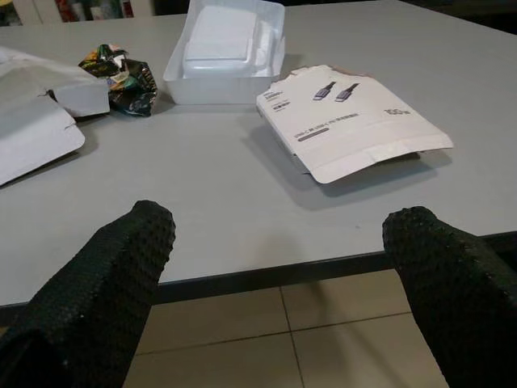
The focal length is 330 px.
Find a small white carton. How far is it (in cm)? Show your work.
Pixel: (241, 54)
Endpoints: (173, 52), (283, 52)
Span in the image = 283 - 173 = 110 px
True span ~ 10.8 cm
Distance = focal length * true span / span in the image = 330 * 10.8 / 110 = 32.4 cm
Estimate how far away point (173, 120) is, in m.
0.29
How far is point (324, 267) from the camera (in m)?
0.17
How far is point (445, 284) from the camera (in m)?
0.07
